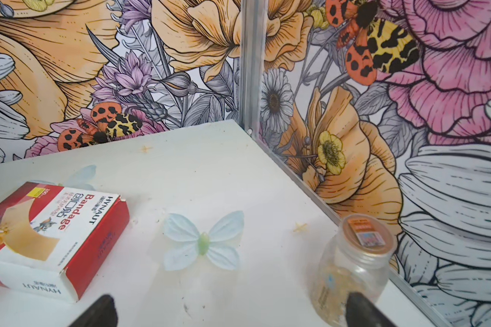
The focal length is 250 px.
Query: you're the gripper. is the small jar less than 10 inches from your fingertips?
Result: Yep
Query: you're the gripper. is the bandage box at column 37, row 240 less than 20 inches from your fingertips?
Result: Yep
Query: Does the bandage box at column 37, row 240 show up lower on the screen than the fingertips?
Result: Nope
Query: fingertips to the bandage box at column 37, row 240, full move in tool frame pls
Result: Left: 7.6 inches, down: 3.7 inches, forward: 5.1 inches
